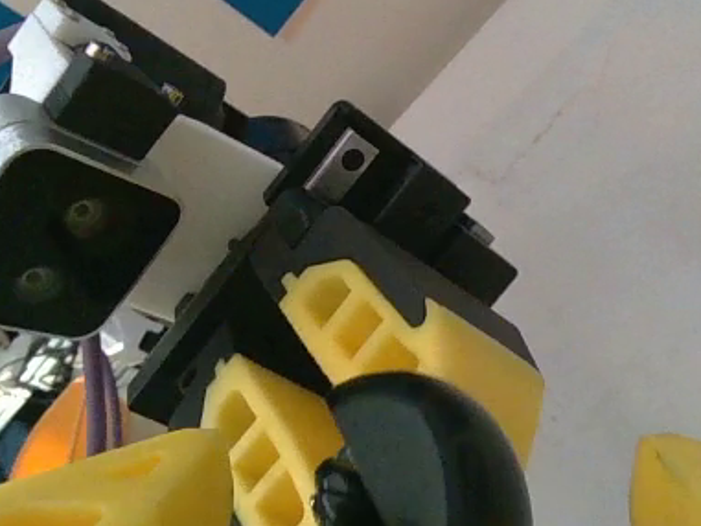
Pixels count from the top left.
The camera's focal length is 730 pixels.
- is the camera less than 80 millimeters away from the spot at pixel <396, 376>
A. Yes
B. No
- B
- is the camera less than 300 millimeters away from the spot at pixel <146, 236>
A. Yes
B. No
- A
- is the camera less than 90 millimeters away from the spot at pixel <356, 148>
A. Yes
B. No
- B
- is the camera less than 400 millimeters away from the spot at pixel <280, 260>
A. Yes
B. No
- A
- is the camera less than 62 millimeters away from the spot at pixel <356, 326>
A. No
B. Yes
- A
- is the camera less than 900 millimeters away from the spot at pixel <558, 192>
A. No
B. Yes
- B
